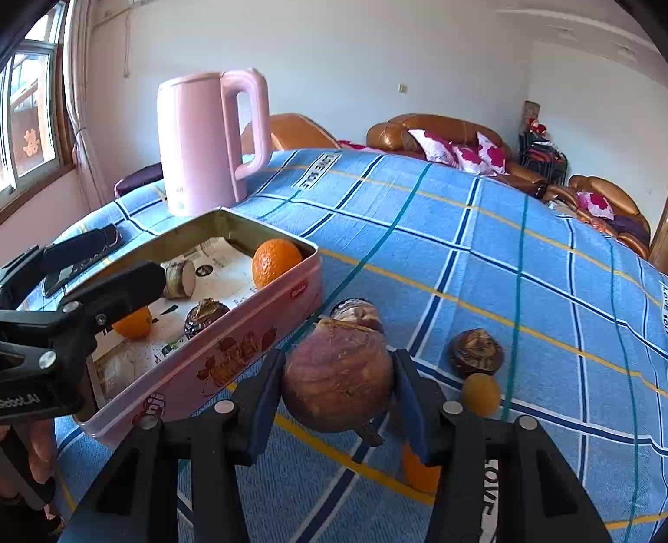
Of the spot at pixel (489, 134) and the spot at pixel (193, 170), the one farther from the camera is the spot at pixel (489, 134).
Of the spot at pixel (468, 91) and the spot at pixel (194, 365), the one farther from the camera is the spot at pixel (468, 91).
Of the spot at pixel (146, 170) and the spot at pixel (382, 210), the one farther from the camera is the spot at pixel (146, 170).
